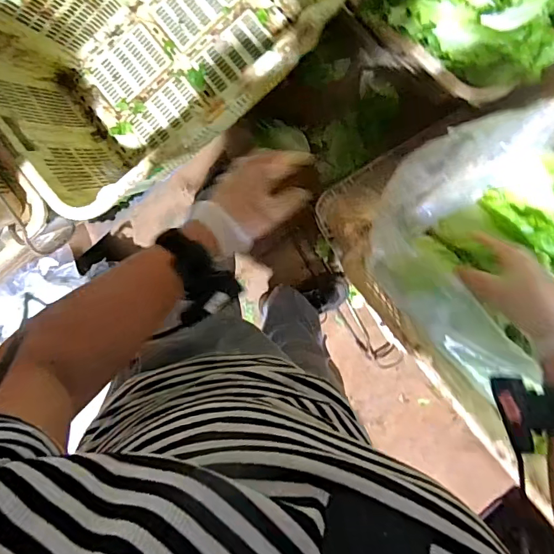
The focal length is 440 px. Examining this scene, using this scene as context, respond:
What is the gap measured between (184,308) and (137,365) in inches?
5.77

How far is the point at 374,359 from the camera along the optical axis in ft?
4.339

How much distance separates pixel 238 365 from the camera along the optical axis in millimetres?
460

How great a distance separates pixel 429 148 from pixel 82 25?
0.874 meters

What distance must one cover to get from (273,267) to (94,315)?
35.40 inches

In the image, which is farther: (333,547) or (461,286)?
(461,286)

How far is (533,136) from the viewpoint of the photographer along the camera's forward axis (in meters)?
0.626

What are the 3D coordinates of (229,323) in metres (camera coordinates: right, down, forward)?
(-0.068, 0.056, 0.601)

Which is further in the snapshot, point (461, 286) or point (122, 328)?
point (461, 286)

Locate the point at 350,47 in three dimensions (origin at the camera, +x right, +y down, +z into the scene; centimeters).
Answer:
(19.0, -61.2, 110.6)

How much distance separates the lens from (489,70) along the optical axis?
802mm

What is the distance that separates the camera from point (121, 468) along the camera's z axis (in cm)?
19.6

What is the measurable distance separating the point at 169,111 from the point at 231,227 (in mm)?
743

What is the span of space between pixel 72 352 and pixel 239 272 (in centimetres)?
91.0

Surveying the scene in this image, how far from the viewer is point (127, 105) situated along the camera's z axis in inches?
41.12

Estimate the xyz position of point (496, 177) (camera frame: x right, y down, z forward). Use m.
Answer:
(0.323, -0.158, 0.689)

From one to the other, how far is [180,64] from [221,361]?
82.9 cm

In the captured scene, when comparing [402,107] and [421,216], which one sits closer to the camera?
[421,216]

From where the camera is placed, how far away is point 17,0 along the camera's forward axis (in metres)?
0.744

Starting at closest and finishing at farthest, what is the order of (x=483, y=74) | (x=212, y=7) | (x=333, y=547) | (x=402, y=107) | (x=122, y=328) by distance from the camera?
(x=333, y=547) < (x=122, y=328) < (x=483, y=74) < (x=212, y=7) < (x=402, y=107)

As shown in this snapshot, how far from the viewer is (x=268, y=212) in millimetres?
451

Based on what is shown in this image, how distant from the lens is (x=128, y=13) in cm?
97.8

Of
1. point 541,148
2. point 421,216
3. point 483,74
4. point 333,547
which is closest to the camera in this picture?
point 333,547
